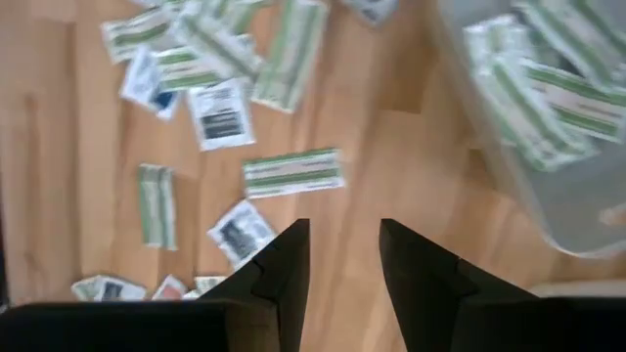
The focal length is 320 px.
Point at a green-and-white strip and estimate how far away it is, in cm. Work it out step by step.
Position in the image: (292, 173)
Endpoints: (244, 180), (341, 166)
Size in the image = √((341 − 244)² + (180 − 166)²) = 98 px
Real size ≈ 8.8 cm
Distance = focal length × real size / size in the image = 320 × 8.8 / 98 = 28.7 cm
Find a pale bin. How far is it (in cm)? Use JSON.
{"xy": [548, 108], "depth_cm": 22.1}
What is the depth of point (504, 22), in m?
0.218
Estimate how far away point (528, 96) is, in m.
0.221
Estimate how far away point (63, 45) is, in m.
0.285
